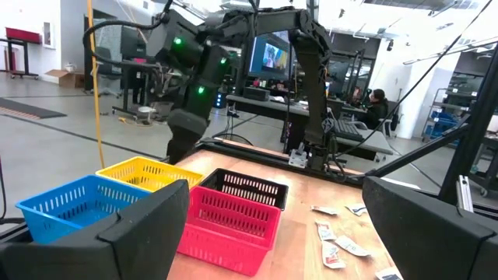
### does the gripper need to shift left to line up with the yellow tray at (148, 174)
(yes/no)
Yes.

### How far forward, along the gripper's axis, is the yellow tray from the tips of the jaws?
35.2 centimetres.

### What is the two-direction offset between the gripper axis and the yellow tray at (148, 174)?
21.7 centimetres left, 17.6 centimetres down.

